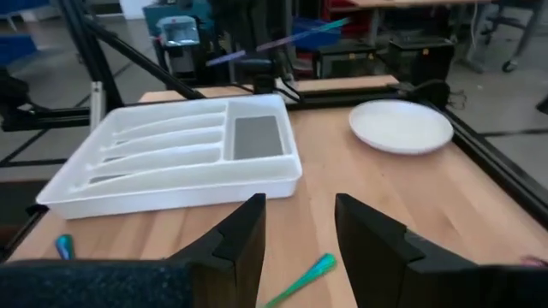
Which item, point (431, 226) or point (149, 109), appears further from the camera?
point (149, 109)

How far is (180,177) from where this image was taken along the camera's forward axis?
436 millimetres

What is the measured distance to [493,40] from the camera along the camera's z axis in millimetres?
3484

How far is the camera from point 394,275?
0.211 ft

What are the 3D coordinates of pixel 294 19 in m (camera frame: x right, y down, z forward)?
(0.204, -1.505, 3.040)

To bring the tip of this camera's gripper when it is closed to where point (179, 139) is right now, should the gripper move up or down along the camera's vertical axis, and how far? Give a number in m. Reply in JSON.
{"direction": "up", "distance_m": 0.049}

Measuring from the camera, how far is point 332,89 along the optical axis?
0.72m

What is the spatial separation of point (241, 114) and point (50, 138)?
2.48 metres

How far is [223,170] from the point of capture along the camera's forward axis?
436 mm

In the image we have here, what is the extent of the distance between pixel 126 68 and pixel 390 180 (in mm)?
4086

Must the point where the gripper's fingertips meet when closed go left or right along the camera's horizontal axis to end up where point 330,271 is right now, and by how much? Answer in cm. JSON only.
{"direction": "right", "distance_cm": 5.5}

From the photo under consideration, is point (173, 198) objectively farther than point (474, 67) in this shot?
No

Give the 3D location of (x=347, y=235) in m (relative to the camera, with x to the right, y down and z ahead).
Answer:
(0.024, 0.027, 0.092)

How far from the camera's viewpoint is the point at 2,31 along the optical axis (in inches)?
138.41

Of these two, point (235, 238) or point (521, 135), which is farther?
point (521, 135)

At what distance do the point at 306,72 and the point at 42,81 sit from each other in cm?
321.0

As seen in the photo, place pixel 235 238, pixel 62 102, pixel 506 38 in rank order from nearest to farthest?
pixel 235 238, pixel 62 102, pixel 506 38

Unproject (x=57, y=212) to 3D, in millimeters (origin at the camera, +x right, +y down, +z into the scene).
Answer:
(-319, 83, 401)

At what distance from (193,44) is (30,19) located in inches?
148.63

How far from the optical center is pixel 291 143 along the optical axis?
0.47 meters

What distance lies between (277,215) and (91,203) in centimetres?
26.9

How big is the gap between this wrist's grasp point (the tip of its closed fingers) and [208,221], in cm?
32.3

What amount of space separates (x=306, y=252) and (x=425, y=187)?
226 millimetres

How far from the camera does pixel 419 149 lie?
478mm

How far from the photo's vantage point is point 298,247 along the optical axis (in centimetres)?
35.8

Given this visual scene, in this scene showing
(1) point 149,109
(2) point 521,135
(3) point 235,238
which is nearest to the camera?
(3) point 235,238

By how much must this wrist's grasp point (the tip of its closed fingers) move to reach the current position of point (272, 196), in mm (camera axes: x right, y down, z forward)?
(-15, 44, 316)
